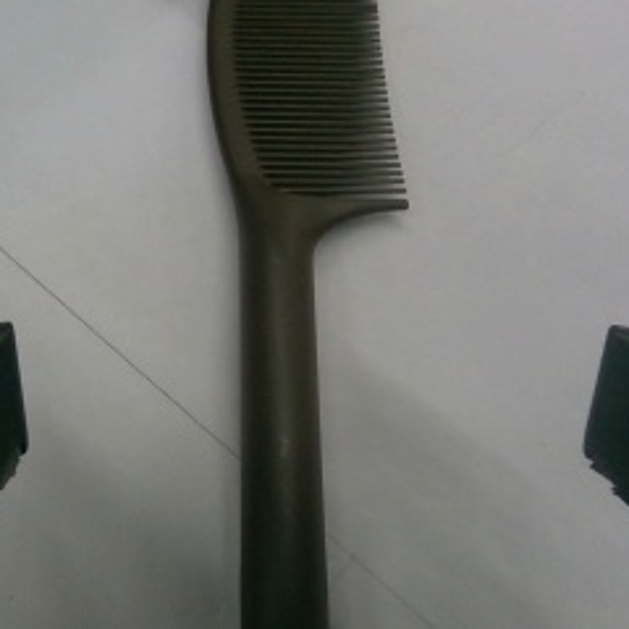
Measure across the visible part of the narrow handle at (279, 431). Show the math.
True size ≈ 1.7 cm
Edges: (245, 431), (318, 431)
Size in pixels = 318 − 245 = 73 px
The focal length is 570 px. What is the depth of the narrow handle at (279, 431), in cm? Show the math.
Distance from the camera = focal length × true size / size in pixels = 570 × 1.7 / 73 = 13.3 cm
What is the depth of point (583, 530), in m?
0.135
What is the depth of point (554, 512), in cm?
13.7
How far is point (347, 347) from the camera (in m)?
0.149
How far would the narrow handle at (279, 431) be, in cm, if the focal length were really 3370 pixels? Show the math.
Distance from the camera = focal length × true size / size in pixels = 3370 × 1.7 / 73 = 78.5 cm
